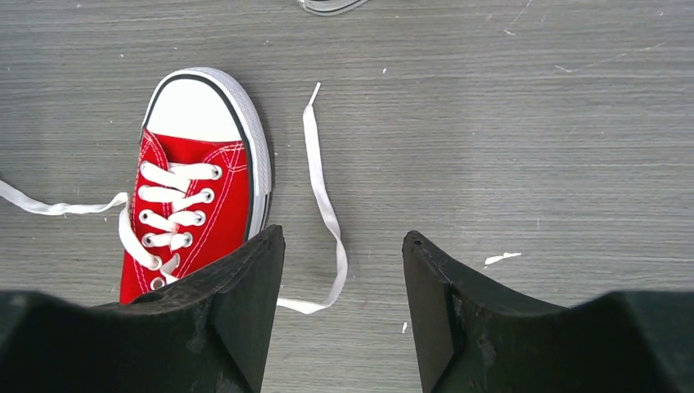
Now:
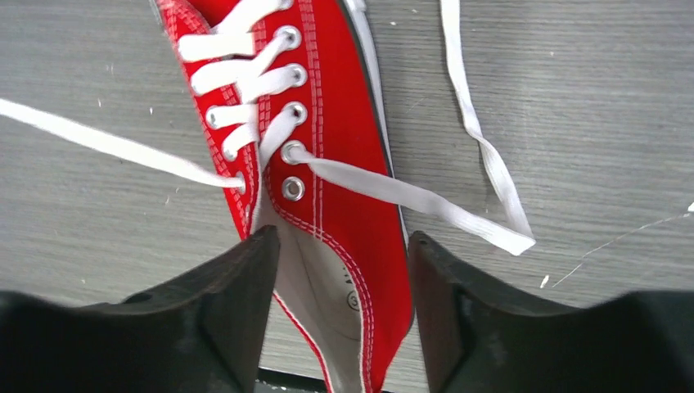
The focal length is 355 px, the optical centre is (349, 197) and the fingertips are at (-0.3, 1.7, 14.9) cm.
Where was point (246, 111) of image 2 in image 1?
[168, 224]
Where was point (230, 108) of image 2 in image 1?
[159, 217]
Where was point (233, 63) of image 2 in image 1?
[172, 191]
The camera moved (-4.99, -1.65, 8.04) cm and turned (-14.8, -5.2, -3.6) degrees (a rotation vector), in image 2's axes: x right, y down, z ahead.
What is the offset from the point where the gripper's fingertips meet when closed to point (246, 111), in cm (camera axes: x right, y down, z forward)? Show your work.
Match in image 1: (168, 224)
Lens distortion: small
With the camera's turn undone = (168, 224) rotated by (14.8, 5.2, 3.6) degrees = (206, 122)
Disparity in x = 206 − 246 = -40 px
Pixels from centre = 206 − 349 = -143 px
Depth = (focal length × move right − pixels from centre × move ahead) ÷ disparity = (355 × (-4.99) − (-143) × 8.04) ÷ (-40) = (-1771.45 − (-1149.72)) ÷ (-40) = -621.73 ÷ (-40) = 15.5 cm
Right of the camera = (x − centre x) × depth ÷ focal length = (246 − 349) × 15.5 ÷ 355 = -4.5 cm
Down from the camera = (y − centre y) × depth ÷ focal length = (111 − 197) × 15.5 ÷ 355 = -3.8 cm
From the fingertips = (right, down, depth) − fingertips = (-4.5, -3.8, 15.5) − (-0.3, 1.7, 14.9) = (-4.2, -5.5, 0.6) cm
Between the fingers? no
